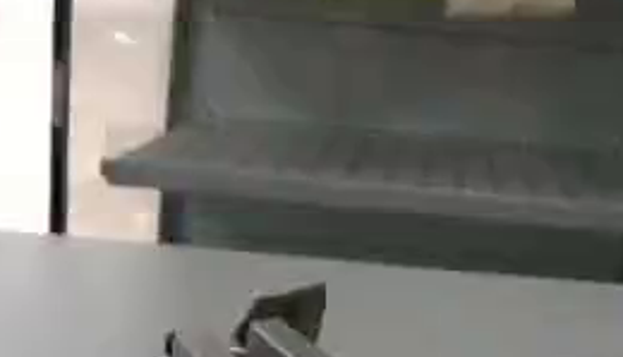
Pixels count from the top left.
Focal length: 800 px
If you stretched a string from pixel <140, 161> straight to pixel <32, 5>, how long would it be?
0.79 metres

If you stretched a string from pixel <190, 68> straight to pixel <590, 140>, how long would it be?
0.79 metres

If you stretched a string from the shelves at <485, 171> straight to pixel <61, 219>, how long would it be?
0.64 metres

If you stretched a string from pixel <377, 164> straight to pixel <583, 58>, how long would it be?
0.48 metres

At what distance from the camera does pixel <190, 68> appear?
1.59 metres

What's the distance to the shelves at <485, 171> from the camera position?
1.30 metres

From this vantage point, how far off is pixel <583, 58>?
1.45 metres

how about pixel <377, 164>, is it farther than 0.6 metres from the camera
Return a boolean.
true

